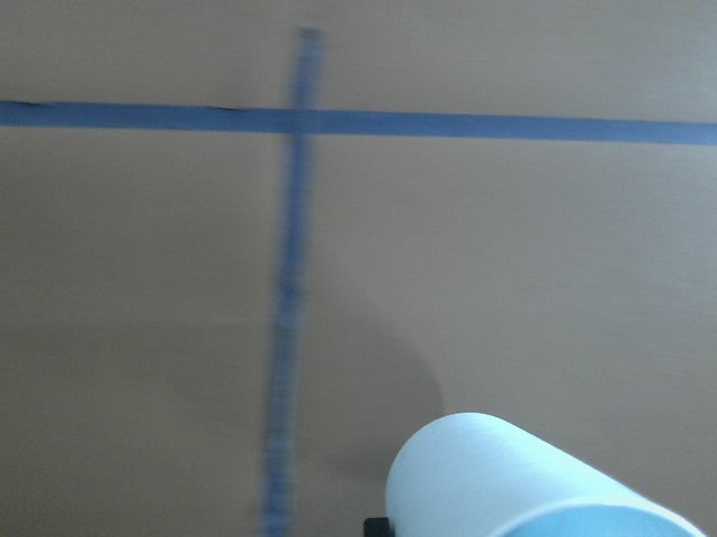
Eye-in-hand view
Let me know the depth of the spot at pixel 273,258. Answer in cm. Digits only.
21.4

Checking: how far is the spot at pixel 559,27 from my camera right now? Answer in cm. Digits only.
23.0

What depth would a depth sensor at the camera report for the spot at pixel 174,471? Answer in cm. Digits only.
20.9

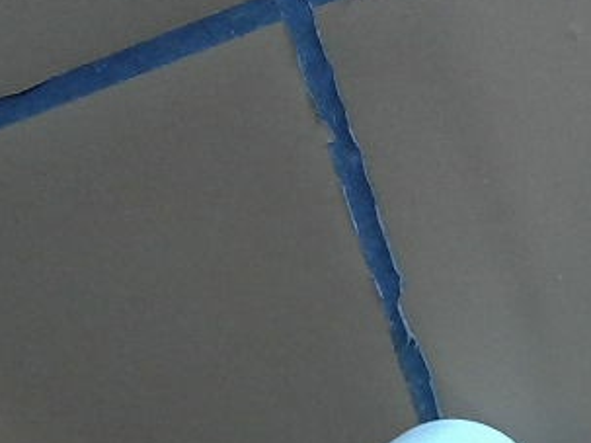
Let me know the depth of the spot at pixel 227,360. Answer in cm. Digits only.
29.9

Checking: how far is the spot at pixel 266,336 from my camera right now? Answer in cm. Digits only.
29.6

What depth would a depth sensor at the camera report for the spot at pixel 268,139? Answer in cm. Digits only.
29.4

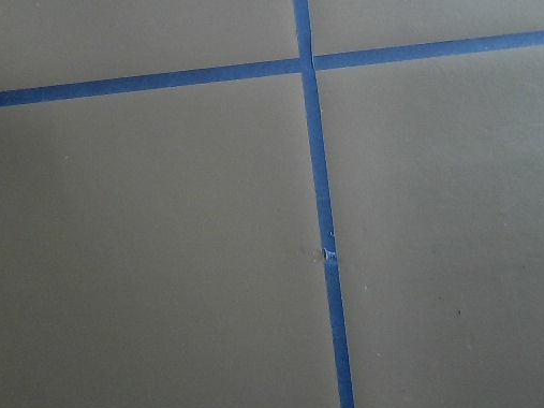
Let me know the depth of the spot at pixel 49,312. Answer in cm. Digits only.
35.2

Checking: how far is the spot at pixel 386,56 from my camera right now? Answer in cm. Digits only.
34.0

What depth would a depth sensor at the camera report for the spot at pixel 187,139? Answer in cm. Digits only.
34.3

